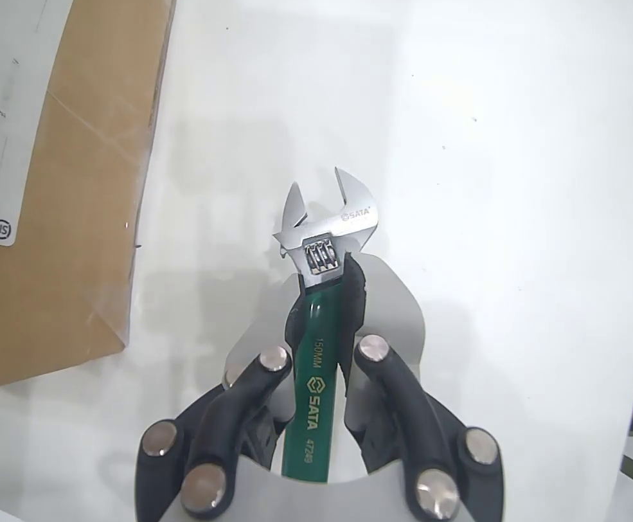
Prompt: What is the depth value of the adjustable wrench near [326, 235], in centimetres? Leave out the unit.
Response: 13

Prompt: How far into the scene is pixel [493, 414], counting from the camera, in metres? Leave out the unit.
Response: 0.15

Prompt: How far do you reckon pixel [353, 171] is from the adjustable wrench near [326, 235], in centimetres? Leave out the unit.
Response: 6

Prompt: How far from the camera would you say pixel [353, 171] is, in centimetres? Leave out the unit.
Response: 18

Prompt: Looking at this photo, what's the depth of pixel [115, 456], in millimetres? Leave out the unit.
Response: 177

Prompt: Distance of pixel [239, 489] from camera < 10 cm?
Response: yes

